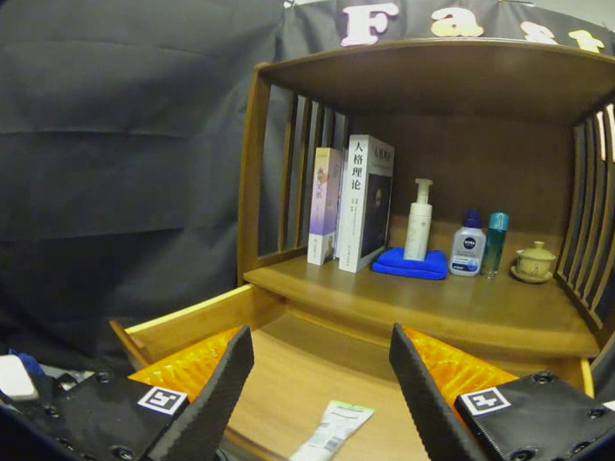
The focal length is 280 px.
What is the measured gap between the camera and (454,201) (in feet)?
1.789

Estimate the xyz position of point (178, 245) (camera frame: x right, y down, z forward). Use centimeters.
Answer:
(-45.3, 6.3, 92.7)

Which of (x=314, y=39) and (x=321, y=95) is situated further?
(x=314, y=39)

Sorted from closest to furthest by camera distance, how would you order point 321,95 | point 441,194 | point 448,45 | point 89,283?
1. point 448,45
2. point 321,95
3. point 441,194
4. point 89,283

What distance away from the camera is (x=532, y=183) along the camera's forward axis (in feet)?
1.438

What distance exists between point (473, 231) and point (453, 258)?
6.8 centimetres

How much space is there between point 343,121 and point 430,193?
28.3 cm

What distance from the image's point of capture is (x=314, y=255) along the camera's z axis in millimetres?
516

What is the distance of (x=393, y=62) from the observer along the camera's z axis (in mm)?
322

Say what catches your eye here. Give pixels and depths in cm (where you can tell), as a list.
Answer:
- open drawer (201, 318): 36.2 cm
- desk (461, 310): 32.6 cm
- small tube (332, 435)

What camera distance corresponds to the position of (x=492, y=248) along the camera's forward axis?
0.431m

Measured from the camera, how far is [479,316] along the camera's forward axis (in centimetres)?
30.4

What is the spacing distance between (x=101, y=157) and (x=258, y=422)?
35.30 inches

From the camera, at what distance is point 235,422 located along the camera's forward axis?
23.8cm

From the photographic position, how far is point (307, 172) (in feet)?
1.758

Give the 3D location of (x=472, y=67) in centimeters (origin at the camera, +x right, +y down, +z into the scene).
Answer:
(22.3, -25.7, 27.9)

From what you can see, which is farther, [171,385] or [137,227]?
[137,227]

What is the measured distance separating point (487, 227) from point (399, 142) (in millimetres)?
294
